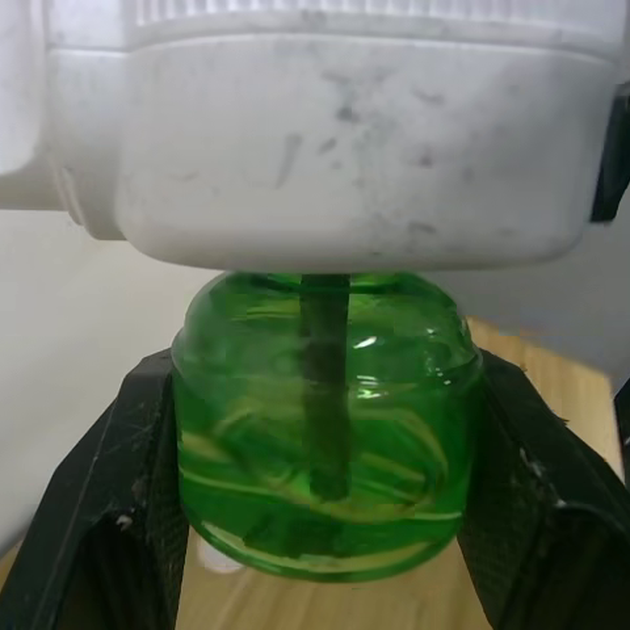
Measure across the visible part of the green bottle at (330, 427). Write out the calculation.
Real size ~ 3.8 cm
Endpoints: (178, 426), (473, 428)
Size in pixels = sqrt((473 - 178)**2 + (428 - 426)**2) = 295 px
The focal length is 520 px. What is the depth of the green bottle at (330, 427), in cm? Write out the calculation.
Depth = focal length * real size / size in pixels = 520 * 3.8 / 295 = 6.7 cm
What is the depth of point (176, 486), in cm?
7.0
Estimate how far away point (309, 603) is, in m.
0.258
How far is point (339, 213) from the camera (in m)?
0.051
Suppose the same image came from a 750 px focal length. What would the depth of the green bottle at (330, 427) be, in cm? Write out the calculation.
Depth = focal length * real size / size in pixels = 750 * 3.8 / 295 = 9.7 cm
